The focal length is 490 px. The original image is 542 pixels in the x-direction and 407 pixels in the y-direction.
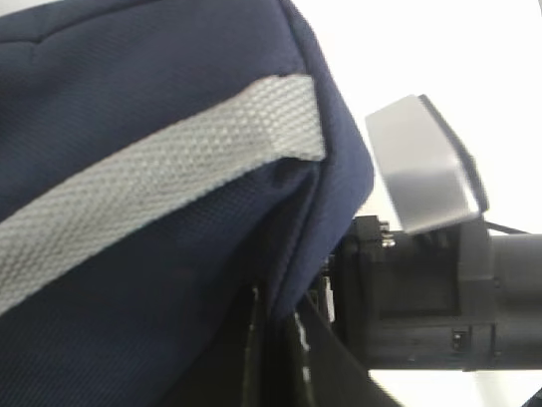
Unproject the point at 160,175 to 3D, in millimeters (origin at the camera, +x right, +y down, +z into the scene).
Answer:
(-23, -6, 99)

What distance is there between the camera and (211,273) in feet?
0.380

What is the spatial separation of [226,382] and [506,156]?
521 mm

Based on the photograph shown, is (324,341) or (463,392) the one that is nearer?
(324,341)

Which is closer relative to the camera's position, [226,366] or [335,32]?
[226,366]

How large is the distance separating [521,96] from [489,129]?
68mm

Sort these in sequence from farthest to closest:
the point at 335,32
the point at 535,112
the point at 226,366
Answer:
1. the point at 535,112
2. the point at 335,32
3. the point at 226,366

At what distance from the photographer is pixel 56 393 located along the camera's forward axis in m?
0.121

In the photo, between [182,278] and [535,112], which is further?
[535,112]

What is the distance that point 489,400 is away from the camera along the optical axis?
0.511m

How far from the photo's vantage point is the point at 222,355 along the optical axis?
8.5 cm

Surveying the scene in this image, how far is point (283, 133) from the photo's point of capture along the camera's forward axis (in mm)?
97

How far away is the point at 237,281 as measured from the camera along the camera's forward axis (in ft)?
0.381

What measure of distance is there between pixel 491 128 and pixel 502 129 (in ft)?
0.059

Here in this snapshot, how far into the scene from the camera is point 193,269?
0.377 feet

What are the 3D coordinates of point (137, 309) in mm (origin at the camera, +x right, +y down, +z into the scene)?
(-32, 26, 119)

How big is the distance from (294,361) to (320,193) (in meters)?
0.034

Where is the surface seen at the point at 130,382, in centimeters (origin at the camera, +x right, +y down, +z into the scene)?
(-3.5, 4.5, 12.3)

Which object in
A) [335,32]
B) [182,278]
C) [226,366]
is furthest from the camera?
[335,32]

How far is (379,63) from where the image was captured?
428 mm

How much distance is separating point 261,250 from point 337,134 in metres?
0.031

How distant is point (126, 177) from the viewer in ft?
0.326
